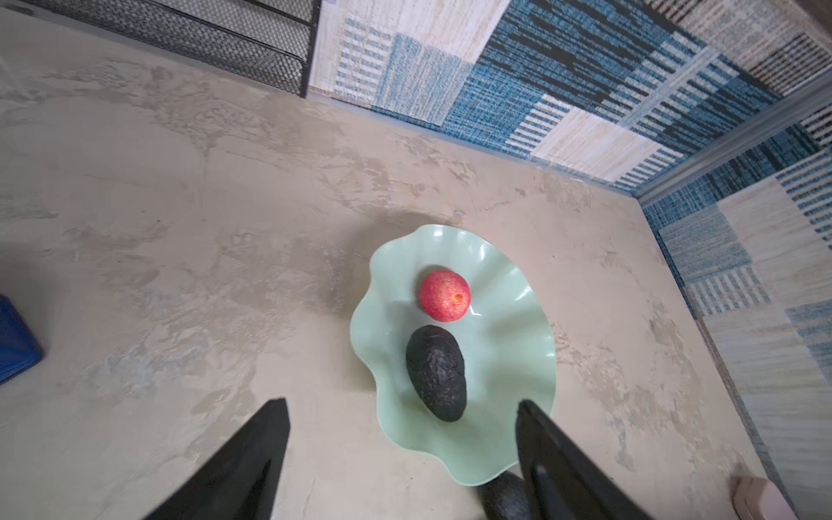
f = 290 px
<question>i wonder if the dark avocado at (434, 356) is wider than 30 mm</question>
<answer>Yes</answer>
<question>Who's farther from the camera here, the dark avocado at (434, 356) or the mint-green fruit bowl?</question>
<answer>mint-green fruit bowl</answer>
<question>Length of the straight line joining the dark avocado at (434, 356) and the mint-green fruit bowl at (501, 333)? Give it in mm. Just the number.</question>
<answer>127</answer>
